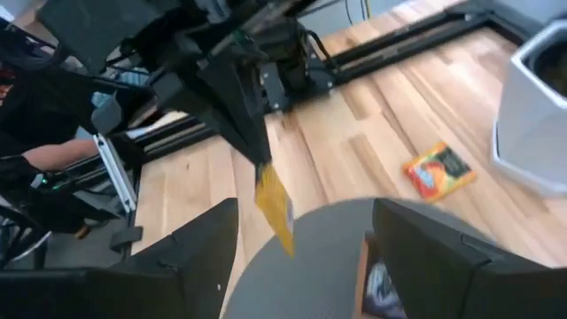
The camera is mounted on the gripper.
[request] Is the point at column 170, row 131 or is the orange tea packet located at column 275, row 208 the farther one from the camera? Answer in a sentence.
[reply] The point at column 170, row 131 lies farther out.
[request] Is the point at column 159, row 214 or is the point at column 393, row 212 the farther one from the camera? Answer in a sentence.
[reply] The point at column 159, row 214 lies farther out.
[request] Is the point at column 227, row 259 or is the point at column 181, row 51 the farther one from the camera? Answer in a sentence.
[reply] The point at column 181, row 51 lies farther out.
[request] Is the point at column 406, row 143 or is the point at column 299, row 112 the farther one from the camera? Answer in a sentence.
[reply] The point at column 299, row 112 lies farther out.
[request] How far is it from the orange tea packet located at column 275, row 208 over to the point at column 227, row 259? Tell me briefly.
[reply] Somewhere around 3.8 inches.
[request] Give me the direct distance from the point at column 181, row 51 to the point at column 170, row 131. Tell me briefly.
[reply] Roughly 18.3 inches in a straight line.
